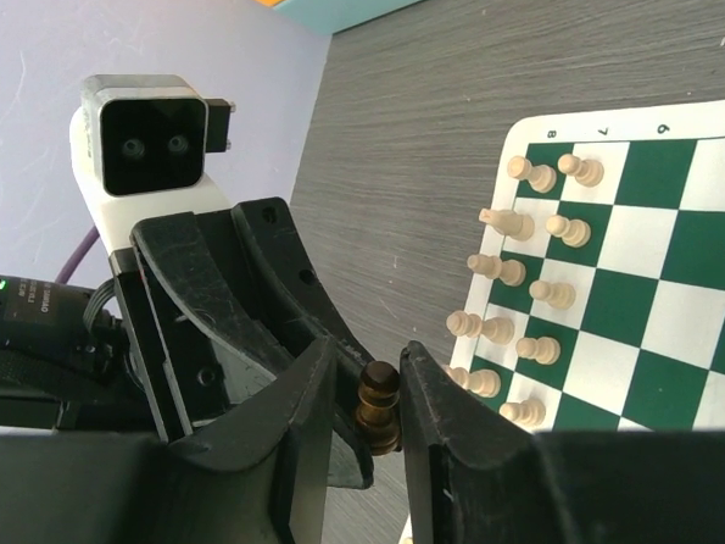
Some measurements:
**Question:** what's the forward distance to the board at pixel <724, 331> from the fingertips along the gripper's pointing direction
A rough figure will do.
**Answer:** I'd say 6 cm.

**Question:** L/R offset to the pawn at pixel <584, 170> from the tips? A rough figure will do.
**Answer:** My estimate is 12 cm right.

**Question:** Would a 7 cm advance of the TCP along its approach vector fall short of the pawn at pixel <584, 170>?
**Answer:** Yes

**Question:** How far across, left or right, is the board at pixel <724, 331> from the jaws? A rough figure will do.
**Answer:** Roughly 17 cm right.

